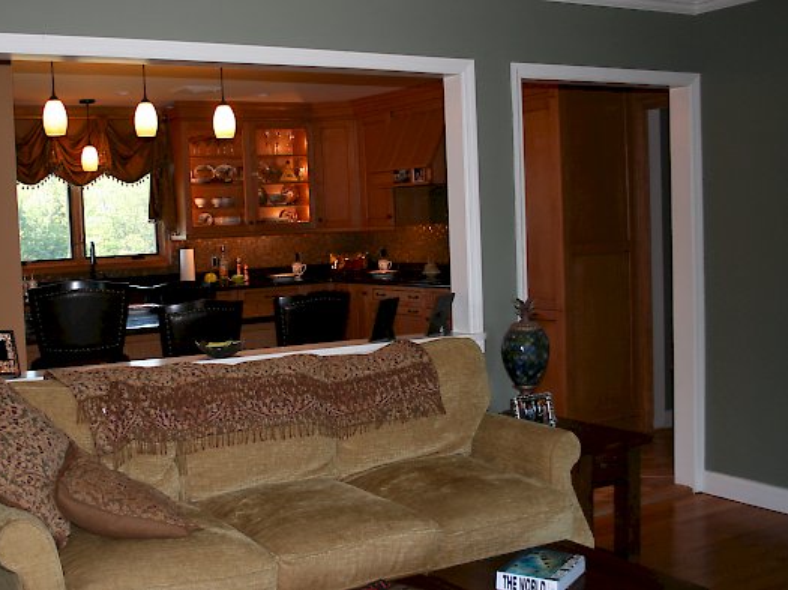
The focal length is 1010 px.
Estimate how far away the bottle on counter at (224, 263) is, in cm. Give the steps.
Opposite edges: (224, 244), (224, 282)
Physical size: about 35.1 cm
Size in pixels = 282 - 244 = 38 px
Depth = focal length * physical size / size in pixels = 1010 * 35.1 / 38 = 932.9 cm
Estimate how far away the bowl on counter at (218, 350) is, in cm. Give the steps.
Opposite edges: (198, 349), (241, 348)
Physical size: about 18.1 cm
Size in pixels = sqrt((241 - 198)^2 + (349 - 348)^2) = 43 px
Depth = focal length * physical size / size in pixels = 1010 * 18.1 / 43 = 425.1 cm
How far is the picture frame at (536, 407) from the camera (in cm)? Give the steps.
Opposite edges: (510, 409), (555, 409)
Physical size: about 20.4 cm
Size in pixels = 555 - 510 = 45 px
Depth = focal length * physical size / size in pixels = 1010 * 20.4 / 45 = 457.9 cm
